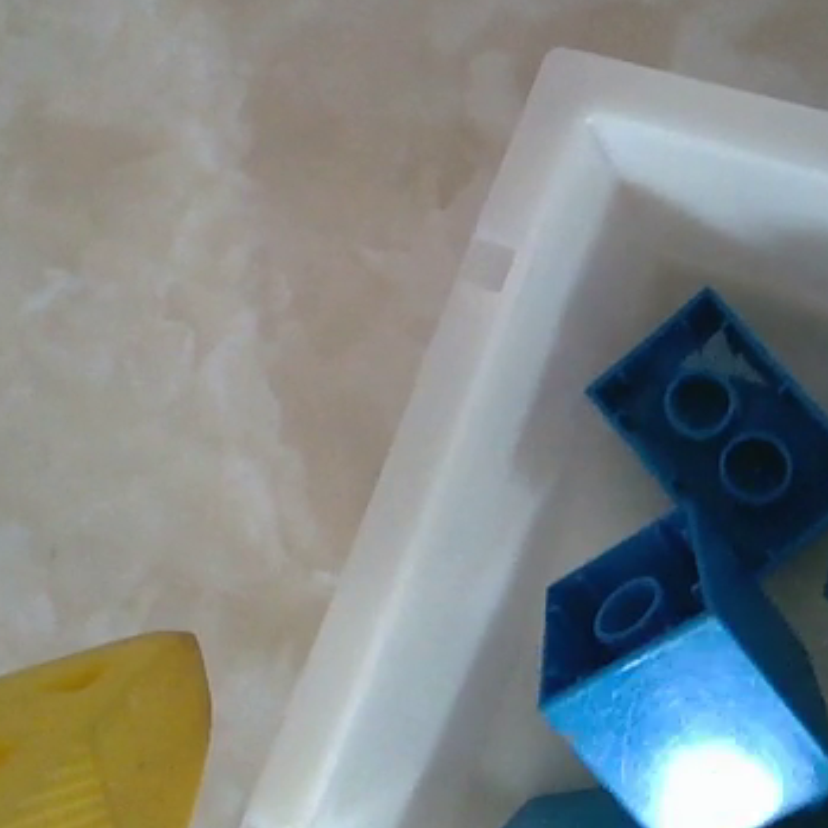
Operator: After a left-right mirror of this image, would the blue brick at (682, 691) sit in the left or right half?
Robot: Left.
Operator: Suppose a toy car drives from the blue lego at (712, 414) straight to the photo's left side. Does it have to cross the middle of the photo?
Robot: Yes.
